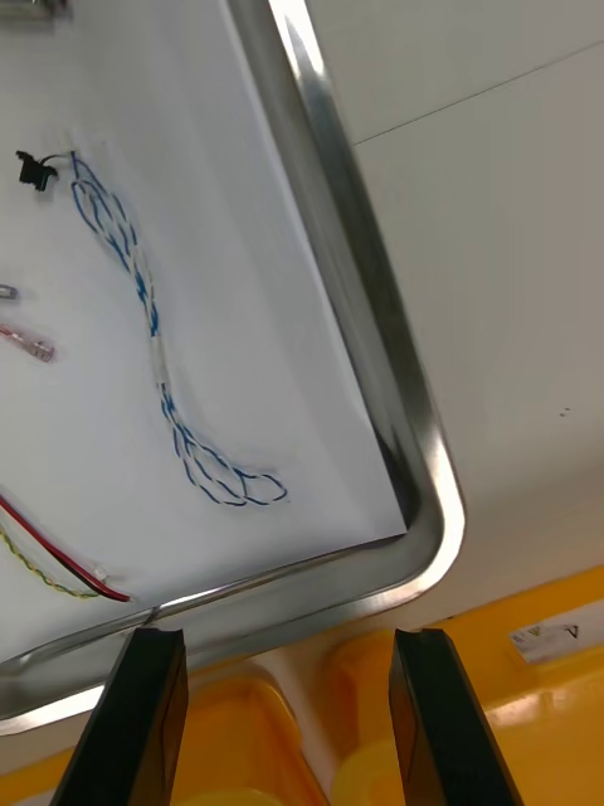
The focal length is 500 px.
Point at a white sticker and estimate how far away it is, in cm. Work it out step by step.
Pixel: (554, 635)
Opposite edges: (555, 616), (568, 656)
Size in the image = sqrt((568 - 555)^2 + (656 - 616)^2) = 42 px
True size: about 1.9 cm
Distance = focal length * true size / size in the image = 500 * 1.9 / 42 = 22.6 cm
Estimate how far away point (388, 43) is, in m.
0.186
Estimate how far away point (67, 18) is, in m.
0.177
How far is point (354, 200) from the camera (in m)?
0.170
